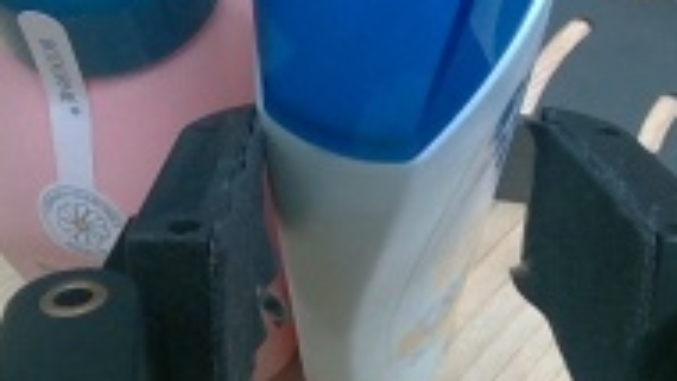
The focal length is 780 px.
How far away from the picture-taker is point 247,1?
0.139 metres

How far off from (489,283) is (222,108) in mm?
118

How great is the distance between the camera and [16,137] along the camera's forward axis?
0.431ft

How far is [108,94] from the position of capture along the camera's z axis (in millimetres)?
121

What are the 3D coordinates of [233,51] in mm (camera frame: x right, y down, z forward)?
(-18, -24, 131)

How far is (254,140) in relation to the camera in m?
0.097

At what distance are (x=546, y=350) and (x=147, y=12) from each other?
0.147 meters

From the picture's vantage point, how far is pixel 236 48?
13.1 centimetres

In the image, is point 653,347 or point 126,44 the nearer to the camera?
point 653,347

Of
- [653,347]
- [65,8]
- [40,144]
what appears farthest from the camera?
[40,144]

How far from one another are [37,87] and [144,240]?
0.059 meters

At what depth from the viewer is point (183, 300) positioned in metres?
0.075

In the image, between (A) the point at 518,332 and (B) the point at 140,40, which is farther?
(A) the point at 518,332

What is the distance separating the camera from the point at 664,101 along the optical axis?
0.249 metres

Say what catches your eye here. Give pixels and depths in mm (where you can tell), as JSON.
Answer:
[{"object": "pink pump bottle", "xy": [80, 76], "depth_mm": 117}, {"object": "blue-and-white bottle", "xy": [411, 40]}]

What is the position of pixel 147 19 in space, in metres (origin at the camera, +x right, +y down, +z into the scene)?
(-0.028, -0.025, 0.112)

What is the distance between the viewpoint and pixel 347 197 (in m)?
0.098
